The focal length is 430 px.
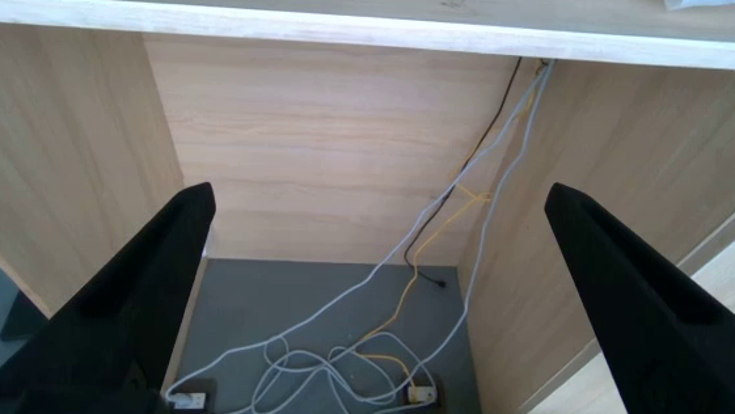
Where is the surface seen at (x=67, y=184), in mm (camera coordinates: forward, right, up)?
(588, -407, 31)

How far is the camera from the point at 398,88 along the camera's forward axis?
89.0cm

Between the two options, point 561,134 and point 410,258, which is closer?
point 561,134

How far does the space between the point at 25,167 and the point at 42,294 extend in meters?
0.17

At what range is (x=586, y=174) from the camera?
72.1 cm

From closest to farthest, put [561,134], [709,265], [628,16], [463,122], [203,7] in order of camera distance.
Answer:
[203,7]
[628,16]
[709,265]
[561,134]
[463,122]

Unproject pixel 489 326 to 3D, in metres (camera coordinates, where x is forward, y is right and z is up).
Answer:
(1.059, 0.290, -0.286)

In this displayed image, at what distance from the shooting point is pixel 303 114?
92.9 cm

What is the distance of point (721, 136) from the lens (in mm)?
493

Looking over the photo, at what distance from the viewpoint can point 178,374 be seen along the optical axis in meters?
1.07

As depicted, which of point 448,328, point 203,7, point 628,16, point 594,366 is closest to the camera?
point 203,7

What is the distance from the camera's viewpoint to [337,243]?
4.057ft

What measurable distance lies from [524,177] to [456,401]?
56.9cm

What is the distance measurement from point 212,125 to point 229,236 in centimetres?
37.2

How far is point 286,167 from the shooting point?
103.0cm

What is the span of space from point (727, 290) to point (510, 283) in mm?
466

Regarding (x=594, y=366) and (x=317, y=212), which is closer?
(x=594, y=366)

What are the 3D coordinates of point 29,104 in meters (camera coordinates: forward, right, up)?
(0.516, -0.402, 0.122)

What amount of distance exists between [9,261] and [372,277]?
2.938ft

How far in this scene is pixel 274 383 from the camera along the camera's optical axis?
3.510ft

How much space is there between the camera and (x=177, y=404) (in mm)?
1010

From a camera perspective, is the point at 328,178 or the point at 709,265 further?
the point at 328,178

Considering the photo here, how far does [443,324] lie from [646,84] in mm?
785
